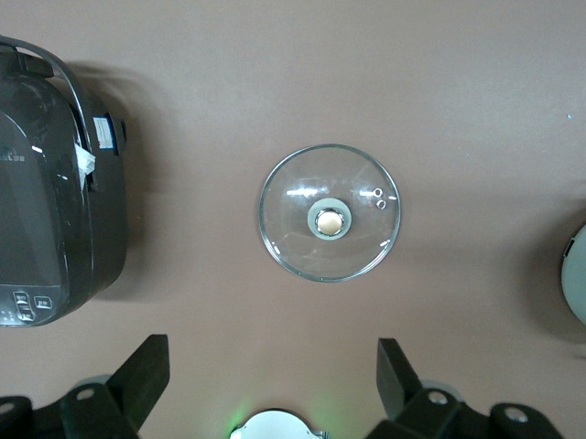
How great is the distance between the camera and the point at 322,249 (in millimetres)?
624

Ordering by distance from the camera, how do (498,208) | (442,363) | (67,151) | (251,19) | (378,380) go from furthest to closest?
(442,363)
(498,208)
(251,19)
(67,151)
(378,380)

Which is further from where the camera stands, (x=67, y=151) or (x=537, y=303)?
(x=537, y=303)

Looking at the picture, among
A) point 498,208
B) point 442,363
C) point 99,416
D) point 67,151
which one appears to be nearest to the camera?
point 99,416

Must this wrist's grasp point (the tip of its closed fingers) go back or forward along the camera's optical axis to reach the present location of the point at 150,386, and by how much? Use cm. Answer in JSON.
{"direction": "back", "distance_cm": 3.2}

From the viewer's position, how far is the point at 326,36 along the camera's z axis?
1.793 ft

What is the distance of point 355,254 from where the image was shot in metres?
0.622

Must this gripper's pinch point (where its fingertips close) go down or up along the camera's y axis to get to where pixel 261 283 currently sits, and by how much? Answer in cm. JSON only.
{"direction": "down", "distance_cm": 4.7}

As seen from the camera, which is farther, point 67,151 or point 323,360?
point 323,360

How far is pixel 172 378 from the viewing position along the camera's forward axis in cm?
70.9

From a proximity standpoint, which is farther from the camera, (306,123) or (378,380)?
(306,123)

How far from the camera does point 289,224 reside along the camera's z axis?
61.8cm

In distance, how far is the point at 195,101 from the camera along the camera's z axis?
1.909 feet

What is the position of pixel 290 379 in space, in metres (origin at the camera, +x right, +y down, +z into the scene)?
(-0.010, 0.304, 0.691)

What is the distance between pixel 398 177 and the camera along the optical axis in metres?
0.590

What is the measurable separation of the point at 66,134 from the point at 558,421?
37.64 inches

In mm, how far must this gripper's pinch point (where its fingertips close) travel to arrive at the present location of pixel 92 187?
425

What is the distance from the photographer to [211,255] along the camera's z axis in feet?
2.109

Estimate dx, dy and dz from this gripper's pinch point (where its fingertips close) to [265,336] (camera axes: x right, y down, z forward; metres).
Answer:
(-0.046, 0.152, 0.509)

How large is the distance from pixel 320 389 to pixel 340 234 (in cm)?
33.1

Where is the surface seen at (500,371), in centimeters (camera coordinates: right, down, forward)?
(38.2, 27.8, 65.7)

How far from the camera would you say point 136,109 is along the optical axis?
23.21 inches

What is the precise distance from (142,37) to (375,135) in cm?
40.7

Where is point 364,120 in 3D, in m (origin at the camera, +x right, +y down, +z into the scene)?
(0.111, -0.167, 0.572)

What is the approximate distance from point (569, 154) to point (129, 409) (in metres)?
0.687

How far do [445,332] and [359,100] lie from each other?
1.446 feet

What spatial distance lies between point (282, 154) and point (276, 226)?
0.408ft
